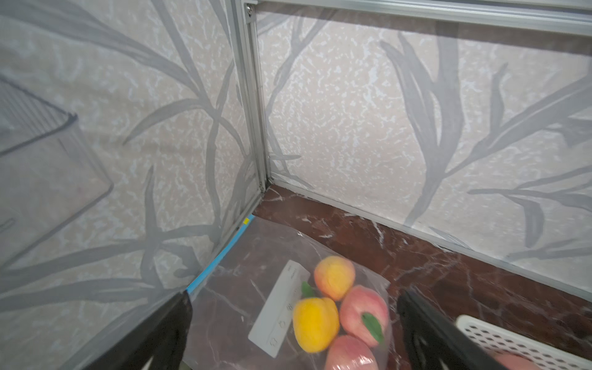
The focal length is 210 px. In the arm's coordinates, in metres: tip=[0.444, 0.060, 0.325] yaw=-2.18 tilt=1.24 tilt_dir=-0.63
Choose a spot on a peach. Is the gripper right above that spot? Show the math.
Peach: at (334, 270)
Going straight down, the gripper lands at: (287, 369)
Offset right in the image ≈ 0.077 m
Offset up in the image ≈ 0.117 m
Image right, in the arm's axes = (cos(yaw), sin(yaw)) = (cos(-2.18), sin(-2.18)) = (-0.572, -0.820)
Image up, in the arm's axes = (-sin(yaw), cos(yaw)) = (0.820, -0.572)
Move = offset right × image right + offset up × image up = 0.077 × (-0.572, -0.820) + 0.117 × (0.820, -0.572) = (0.052, -0.130) m
New position = tip + move = (0.444, 0.060) + (0.052, -0.130) = (0.496, -0.070) m
Distance to move = √(0.052² + (-0.130)²) = 0.140 m
Lined up (within 0.02 m)? 0.140 ≥ 0.02, so no
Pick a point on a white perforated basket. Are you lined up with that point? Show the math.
White perforated basket: at (496, 339)
Going straight down, the gripper lands at: (287, 369)
Offset right in the image ≈ 0.302 m
Offset up in the image ≈ 0.024 m
Image right, in the arm's axes = (cos(yaw), sin(yaw)) = (cos(-2.18), sin(-2.18)) = (-0.572, -0.820)
Image up, in the arm's axes = (-sin(yaw), cos(yaw)) = (0.820, -0.572)
Move = offset right × image right + offset up × image up = 0.302 × (-0.572, -0.820) + 0.024 × (0.820, -0.572) = (-0.153, -0.261) m
New position = tip + move = (0.444, 0.060) + (-0.153, -0.261) = (0.291, -0.201) m
Distance to move = √((-0.153)² + (-0.261)²) = 0.303 m
Lined up (within 0.02 m)? 0.303 ≥ 0.02, so no
